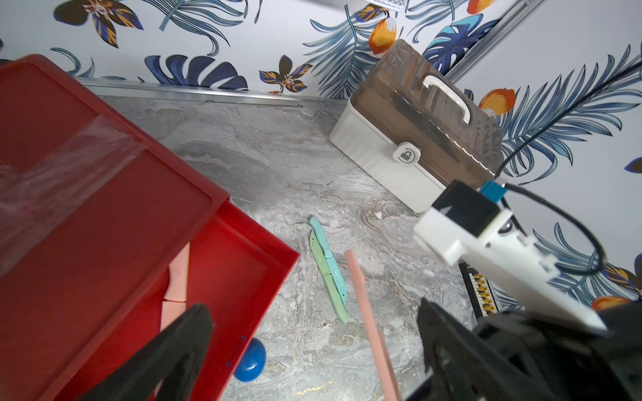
How far is the red drawer chest @ <87, 156> from the fingertips, broken down into sideways, up-down and forward-back? [inches] Count right and down and forward as positive. -> -7.3, -1.1, 4.4
Depth reading at the green knife @ <326, 281>? [inches] -> 17.3
How deep is the teal knife @ <328, 257> relative to the fingertips, in the gripper's pointing direction? [inches] -> 11.4
What lateral offset separates the teal knife @ <328, 257> from the gripper's fingertips? [inches] Use signs: + is right. -> 1.0
Left/right offset of the green knife @ <326, 281> with respect to the end effector? [inches] Positive means right. -> 0.8
